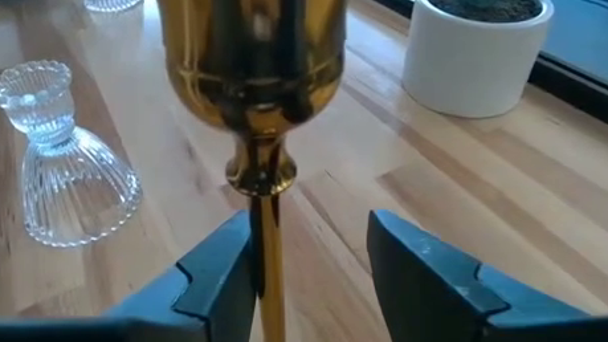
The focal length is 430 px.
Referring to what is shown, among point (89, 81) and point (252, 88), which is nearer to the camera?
point (252, 88)

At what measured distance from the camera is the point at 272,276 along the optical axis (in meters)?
0.092

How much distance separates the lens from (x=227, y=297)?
67mm

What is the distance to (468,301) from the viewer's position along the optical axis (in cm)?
6.5

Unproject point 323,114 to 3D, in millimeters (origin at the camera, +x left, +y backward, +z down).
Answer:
(-15, -337, -44)

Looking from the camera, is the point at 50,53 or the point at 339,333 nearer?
the point at 339,333

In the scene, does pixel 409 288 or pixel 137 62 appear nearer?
pixel 409 288

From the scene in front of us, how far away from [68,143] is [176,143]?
0.089 m

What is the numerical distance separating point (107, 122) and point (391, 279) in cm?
29.7

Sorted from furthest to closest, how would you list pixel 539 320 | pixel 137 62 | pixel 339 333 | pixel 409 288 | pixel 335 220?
pixel 137 62 > pixel 335 220 > pixel 339 333 > pixel 409 288 > pixel 539 320

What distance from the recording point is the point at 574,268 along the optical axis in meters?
0.239

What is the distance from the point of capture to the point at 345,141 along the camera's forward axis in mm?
313

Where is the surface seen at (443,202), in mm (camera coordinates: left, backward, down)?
(-85, -272, 19)

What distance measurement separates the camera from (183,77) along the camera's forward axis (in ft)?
0.215

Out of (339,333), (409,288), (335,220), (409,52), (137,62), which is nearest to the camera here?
(409,288)

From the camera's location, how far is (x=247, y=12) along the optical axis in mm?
57

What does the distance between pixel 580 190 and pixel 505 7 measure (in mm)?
134

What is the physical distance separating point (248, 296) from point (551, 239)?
225 millimetres

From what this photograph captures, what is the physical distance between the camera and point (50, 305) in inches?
8.43

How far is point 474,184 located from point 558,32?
253.0 centimetres

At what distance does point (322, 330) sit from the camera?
21.1 centimetres

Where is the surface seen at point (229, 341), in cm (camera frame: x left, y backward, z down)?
(1.2, -7.1, 2.8)

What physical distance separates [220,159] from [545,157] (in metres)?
0.223
